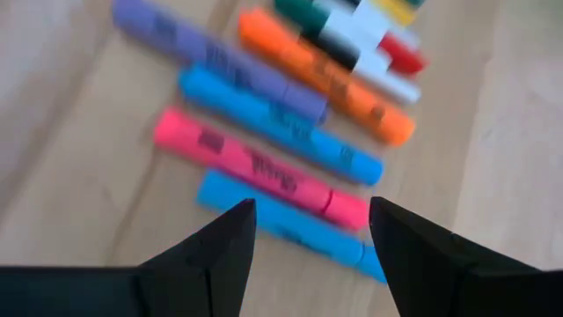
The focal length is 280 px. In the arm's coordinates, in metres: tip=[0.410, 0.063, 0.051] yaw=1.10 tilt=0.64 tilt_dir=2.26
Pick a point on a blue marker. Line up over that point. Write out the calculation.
Blue marker: at (281, 221)
Going straight down, the gripper lands at: (283, 211)
Error right in the image ≈ -0.001 m
Error up in the image ≈ -0.005 m
Image right, in the arm's axes = (cos(yaw), sin(yaw)) = (cos(1.10), sin(1.10)) = (0.454, 0.891)
Image up, in the arm's axes = (-sin(yaw), cos(yaw)) = (-0.891, 0.454)
Move = error right × image right + error up × image up = -0.001 × (0.454, 0.891) + (-0.005) × (-0.891, 0.454) = (0.004, -0.003) m
New position = tip + move = (0.410, 0.063) + (0.004, -0.003) = (0.414, 0.060) m
Distance to move = √(0.004² + (-0.003)²) = 0.005 m
Already lined up (within 0.02 m)? 0.005 < 0.02, so yes
